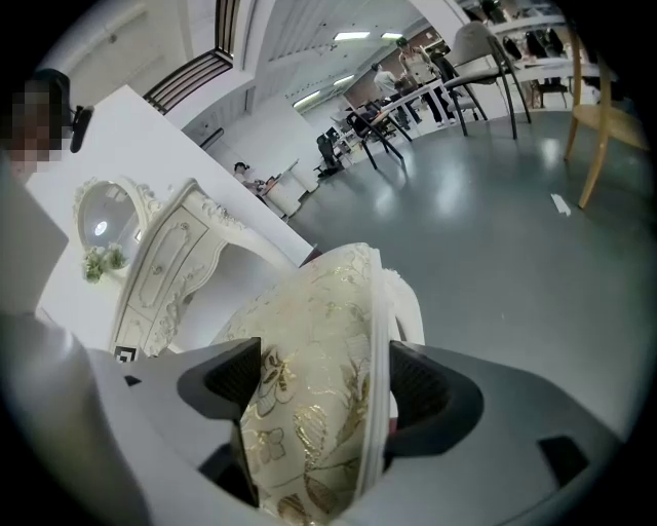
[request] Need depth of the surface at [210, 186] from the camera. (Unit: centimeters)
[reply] Roughly 66.9 cm.
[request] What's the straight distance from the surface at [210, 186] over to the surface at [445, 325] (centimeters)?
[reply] Close to 118.8 cm.
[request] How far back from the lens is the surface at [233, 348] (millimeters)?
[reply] About 63 mm from the camera.
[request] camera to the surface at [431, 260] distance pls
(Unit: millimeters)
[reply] It's 549 mm away.
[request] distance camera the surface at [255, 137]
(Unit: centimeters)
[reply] About 247.7 cm.
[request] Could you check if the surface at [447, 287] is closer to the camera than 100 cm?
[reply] Yep
